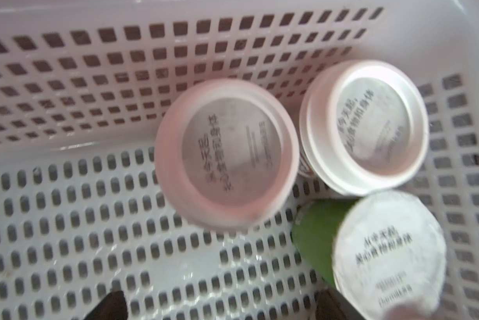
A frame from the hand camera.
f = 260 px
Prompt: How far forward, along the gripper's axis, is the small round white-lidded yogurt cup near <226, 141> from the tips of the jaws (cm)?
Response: 5.9 cm

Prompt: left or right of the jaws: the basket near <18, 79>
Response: left

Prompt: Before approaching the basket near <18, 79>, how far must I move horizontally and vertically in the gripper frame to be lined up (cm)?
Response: left: 9.4 cm / up: 6.2 cm

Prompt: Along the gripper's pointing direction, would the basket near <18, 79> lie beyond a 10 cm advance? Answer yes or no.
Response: no

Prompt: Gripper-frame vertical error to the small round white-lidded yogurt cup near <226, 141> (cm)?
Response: up: 3.3 cm

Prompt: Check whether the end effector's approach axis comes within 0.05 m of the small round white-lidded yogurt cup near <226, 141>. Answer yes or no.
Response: yes

